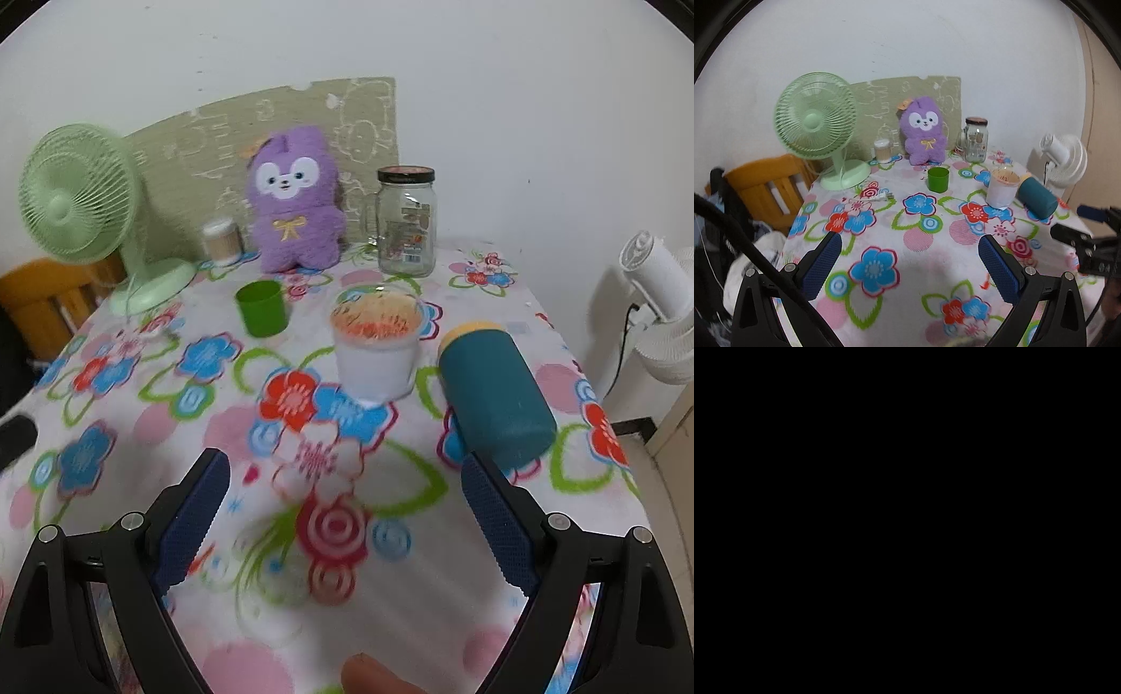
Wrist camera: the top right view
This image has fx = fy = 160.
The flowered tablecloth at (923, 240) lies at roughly 28.2 cm from the camera.
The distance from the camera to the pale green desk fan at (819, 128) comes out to 30.7 cm.
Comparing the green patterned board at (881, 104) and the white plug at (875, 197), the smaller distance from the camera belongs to the white plug.
